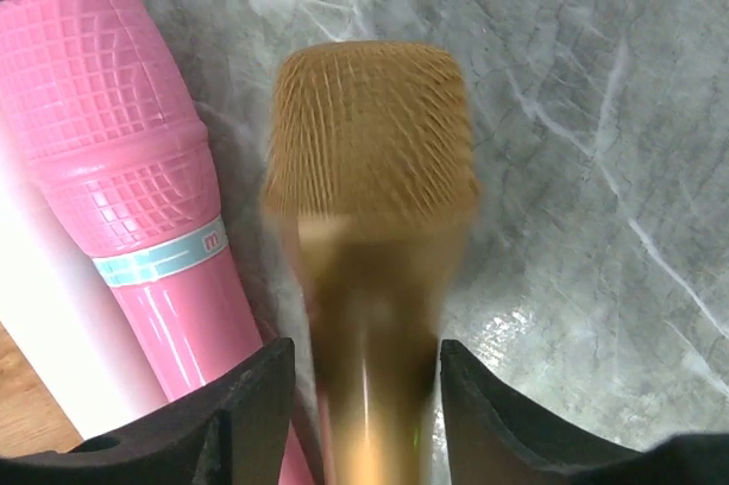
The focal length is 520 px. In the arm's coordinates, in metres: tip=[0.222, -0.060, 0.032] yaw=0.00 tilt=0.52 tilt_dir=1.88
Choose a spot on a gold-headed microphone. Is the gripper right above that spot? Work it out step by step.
Gold-headed microphone: at (370, 190)
Going straight down, the gripper lands at: (365, 347)
Error right in the image ≈ 0.007 m
Error up in the image ≈ 0.051 m
Image right, in the arm's axes = (cos(yaw), sin(yaw)) = (cos(0.00), sin(0.00)) = (1.000, 0.000)
Image up, in the arm's axes = (-sin(yaw), cos(yaw)) = (0.000, 1.000)
Move = error right * image right + error up * image up = 0.007 * (1.000, 0.000) + 0.051 * (0.000, 1.000) = (0.007, 0.051) m
Target = tip + move = (0.222, -0.060) + (0.007, 0.051) = (0.229, -0.009) m
Length of the move = sqrt(0.007^2 + 0.051^2) = 0.051 m
Lined up (within 0.02 m)? 0.051 >= 0.02, so no
